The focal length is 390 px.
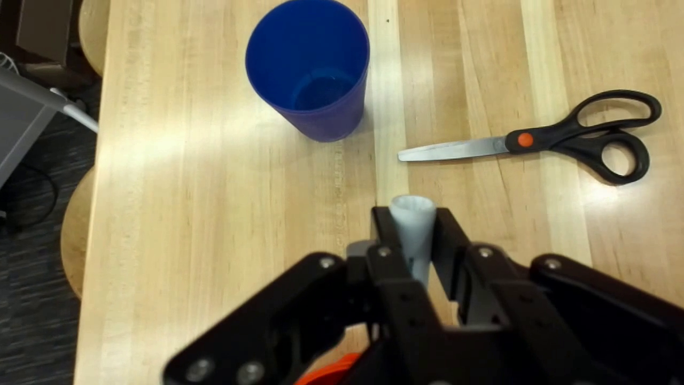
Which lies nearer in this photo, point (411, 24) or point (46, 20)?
point (411, 24)

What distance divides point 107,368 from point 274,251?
6.96 inches

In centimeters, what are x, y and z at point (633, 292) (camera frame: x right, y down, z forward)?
(7.9, 2.7, 10.7)

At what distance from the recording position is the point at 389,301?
3.73 inches

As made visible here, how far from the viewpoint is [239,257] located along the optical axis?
0.341m

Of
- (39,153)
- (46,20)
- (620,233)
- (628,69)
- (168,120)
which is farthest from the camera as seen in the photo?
(39,153)

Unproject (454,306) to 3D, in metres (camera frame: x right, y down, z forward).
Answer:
(0.088, 0.089, 0.308)

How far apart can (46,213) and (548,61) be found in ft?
5.454

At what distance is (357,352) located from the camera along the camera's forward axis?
312 millimetres

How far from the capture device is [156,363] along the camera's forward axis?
33.4 centimetres

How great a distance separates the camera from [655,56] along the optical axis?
1.053ft

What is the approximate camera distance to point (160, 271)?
0.349 metres

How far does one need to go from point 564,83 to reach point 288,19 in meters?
0.232

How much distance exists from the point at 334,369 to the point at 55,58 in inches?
63.19

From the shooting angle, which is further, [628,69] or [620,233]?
[628,69]

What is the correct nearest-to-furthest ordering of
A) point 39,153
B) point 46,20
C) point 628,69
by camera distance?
point 628,69
point 46,20
point 39,153

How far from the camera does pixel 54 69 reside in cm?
139.2

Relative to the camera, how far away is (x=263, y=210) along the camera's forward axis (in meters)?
0.346

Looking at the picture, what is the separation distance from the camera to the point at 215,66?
382mm

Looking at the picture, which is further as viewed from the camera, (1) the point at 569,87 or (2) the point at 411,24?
(2) the point at 411,24

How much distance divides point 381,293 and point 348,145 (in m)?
0.257

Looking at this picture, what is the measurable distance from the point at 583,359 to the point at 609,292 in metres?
0.041

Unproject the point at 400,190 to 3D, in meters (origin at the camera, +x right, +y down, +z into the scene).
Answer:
(0.049, -0.002, 0.332)
